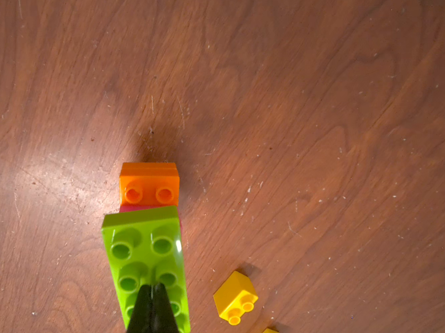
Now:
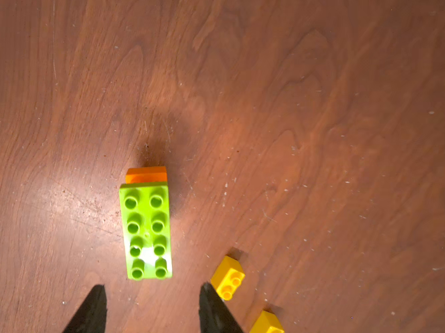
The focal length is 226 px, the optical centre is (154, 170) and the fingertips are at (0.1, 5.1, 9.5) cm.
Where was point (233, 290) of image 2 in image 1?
[241, 314]
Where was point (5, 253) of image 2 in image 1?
out of view
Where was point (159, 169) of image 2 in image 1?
[166, 167]
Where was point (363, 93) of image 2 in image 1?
out of view
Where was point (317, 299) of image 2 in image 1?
[328, 319]
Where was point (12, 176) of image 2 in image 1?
out of view
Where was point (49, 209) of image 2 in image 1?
[13, 204]
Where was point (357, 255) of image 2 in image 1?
[382, 277]
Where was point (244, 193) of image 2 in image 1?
[270, 201]
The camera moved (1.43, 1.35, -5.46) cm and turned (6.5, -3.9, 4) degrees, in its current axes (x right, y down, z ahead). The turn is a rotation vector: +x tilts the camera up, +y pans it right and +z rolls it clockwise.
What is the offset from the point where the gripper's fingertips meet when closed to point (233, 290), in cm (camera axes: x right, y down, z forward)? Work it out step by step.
Match in image 1: (241, 314)
Lens distortion: small
Without the rotation = (241, 314) rotated by (-6.5, 3.9, -4) degrees = (280, 351)
Parallax in y = 351 - 290 = 61 px
Pixels from centre = 351 - 170 = 181 px
Depth = (focal length * move down - pixels from centre * move ahead) / parallax = (226 * 1.35 - 181 * (-5.46)) / 61 = (305.1 - (-988.26)) / 61 = 1293.36 / 61 = 21.2 cm
Right of the camera ≈ 7.4 cm
Down from the camera ≈ 10.5 cm
From the fingertips = (right, down, depth) - fingertips = (7.4, 10.5, 21.2) - (0.1, 5.1, 9.5) = (7.3, 5.4, 11.7) cm
Is that point where the fingertips would close? no
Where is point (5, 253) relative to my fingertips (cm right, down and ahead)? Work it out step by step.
Match in image 1: out of view, so can't triangulate
Depth ≈ 23.7 cm
Right of the camera ≈ -15.6 cm
Down from the camera ≈ 8.1 cm
From the fingertips = (right, down, depth) - fingertips = (-15.6, 8.1, 23.7) - (0.1, 5.1, 9.5) = (-15.7, 3.0, 14.2) cm
Is that point where the fingertips would close? no
